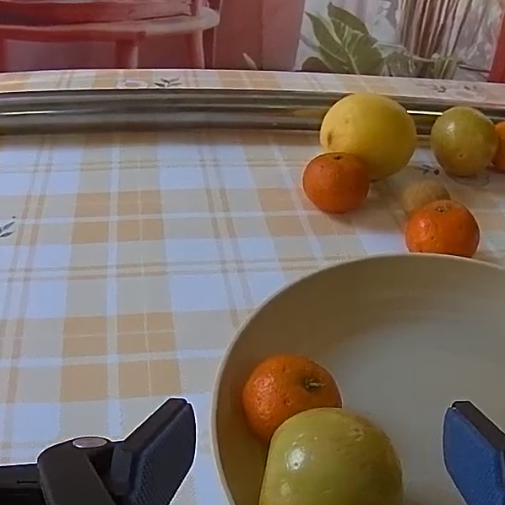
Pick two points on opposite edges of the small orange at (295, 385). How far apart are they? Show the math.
Real size ≈ 3.3 cm
Edge pixels: (242, 411), (327, 370)
Size in the image = sqrt((327 - 242)^2 + (411 - 370)^2) = 94 px
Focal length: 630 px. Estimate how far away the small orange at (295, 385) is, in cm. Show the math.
Distance = focal length * real size / size in the image = 630 * 3.3 / 94 = 22.1 cm
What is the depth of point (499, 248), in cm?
36.0
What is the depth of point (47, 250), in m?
0.300
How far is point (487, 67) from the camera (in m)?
0.886
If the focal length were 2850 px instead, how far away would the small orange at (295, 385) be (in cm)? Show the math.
Distance = focal length * real size / size in the image = 2850 * 3.3 / 94 = 100.1 cm
